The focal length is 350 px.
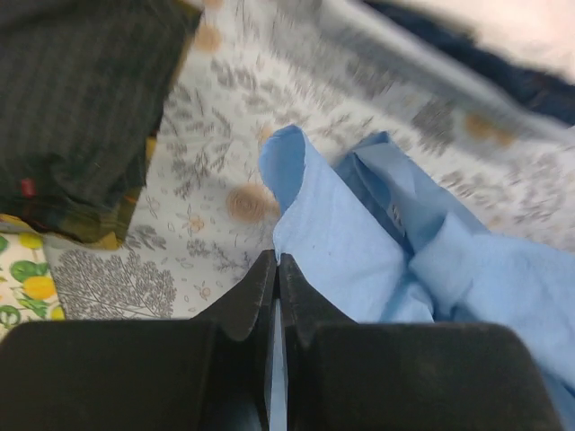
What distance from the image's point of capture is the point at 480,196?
1.356ft

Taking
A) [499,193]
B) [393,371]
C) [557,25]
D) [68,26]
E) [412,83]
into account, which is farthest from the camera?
[499,193]

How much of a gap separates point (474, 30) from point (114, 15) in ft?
0.909

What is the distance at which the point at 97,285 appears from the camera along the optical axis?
312mm

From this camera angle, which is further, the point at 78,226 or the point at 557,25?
the point at 557,25

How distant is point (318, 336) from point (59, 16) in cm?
28.6

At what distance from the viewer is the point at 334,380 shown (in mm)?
30

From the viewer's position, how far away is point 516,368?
1.20 inches

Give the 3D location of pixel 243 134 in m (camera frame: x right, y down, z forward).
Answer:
(-0.036, -0.081, 0.339)

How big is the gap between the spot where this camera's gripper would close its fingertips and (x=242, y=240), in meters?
0.198

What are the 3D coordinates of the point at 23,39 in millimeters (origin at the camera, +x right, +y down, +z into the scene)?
(-164, -115, 222)

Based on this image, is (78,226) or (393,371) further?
(78,226)

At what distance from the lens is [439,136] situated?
395mm

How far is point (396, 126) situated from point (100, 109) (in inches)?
11.33

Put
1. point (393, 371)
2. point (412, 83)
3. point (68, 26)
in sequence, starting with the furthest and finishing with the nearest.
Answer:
point (412, 83), point (68, 26), point (393, 371)

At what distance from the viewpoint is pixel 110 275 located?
1.033ft

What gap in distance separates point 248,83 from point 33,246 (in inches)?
9.17

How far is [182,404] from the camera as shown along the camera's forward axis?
2.9cm

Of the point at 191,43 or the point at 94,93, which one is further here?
the point at 191,43

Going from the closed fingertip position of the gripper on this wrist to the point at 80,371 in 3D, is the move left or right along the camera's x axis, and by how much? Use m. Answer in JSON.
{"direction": "left", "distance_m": 0.016}

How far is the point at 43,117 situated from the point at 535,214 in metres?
0.521

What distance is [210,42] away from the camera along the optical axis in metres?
0.327

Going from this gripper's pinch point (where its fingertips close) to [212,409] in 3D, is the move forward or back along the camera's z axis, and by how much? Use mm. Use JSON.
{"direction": "back", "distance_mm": 114}

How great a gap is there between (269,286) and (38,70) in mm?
225

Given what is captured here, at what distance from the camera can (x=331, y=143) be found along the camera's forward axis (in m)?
0.363

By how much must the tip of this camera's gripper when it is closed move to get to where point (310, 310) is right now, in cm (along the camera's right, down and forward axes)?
(0.9, 0.4, -6.4)

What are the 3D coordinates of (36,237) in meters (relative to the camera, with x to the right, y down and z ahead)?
(-0.196, 0.015, 0.279)
